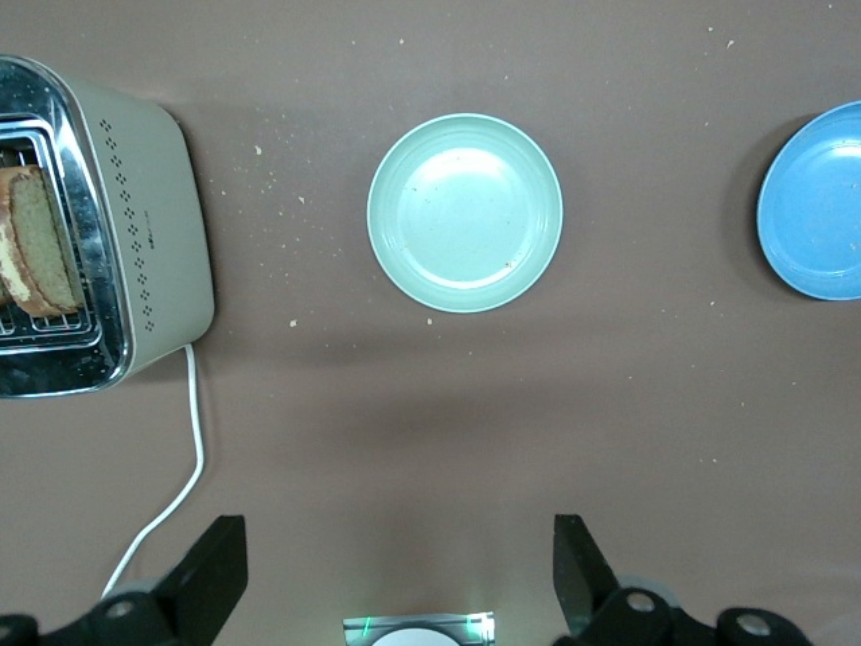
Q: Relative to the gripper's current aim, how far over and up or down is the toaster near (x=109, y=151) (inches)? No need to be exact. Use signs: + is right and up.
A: (-9, 7)
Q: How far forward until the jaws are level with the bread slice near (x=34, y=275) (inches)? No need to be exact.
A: 8
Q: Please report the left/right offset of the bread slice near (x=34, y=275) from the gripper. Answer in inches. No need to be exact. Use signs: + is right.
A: -10
